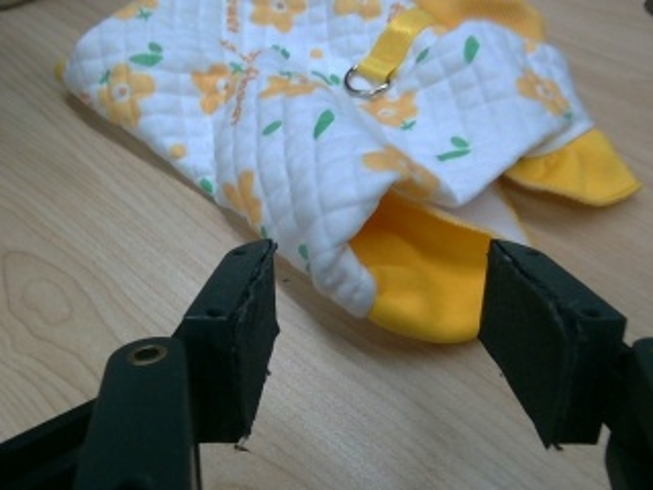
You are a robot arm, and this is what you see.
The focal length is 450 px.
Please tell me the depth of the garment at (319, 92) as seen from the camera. Approximately 6.5 in.
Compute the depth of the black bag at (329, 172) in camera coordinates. I'd need a view that shows the black bag, and this one doesn't.
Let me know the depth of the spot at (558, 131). Approximately 6.9 in.
